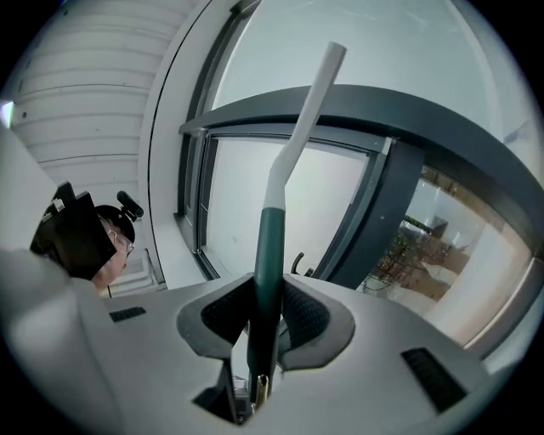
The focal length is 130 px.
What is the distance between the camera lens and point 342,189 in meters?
0.308

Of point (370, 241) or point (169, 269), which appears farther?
point (169, 269)

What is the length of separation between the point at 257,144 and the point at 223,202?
36.3cm

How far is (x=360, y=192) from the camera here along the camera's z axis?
9.06 inches

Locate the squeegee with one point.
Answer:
(294, 144)

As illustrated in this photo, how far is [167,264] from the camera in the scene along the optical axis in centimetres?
73.4

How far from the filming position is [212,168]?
719mm

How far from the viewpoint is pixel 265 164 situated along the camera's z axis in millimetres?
470

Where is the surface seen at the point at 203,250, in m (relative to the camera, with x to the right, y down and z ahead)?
(-0.490, 0.270, 0.880)

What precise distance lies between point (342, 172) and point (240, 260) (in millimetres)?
593

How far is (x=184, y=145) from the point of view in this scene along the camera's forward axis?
1.051m

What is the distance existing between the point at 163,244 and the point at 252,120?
1.133 meters

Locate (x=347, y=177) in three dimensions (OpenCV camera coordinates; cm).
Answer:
(20.0, -9.5, 29.6)

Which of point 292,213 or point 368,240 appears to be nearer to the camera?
point 368,240

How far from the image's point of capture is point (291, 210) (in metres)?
0.415

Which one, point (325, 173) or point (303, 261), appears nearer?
point (325, 173)

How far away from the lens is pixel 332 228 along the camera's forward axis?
33.2cm

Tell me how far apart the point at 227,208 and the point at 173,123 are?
3.632ft
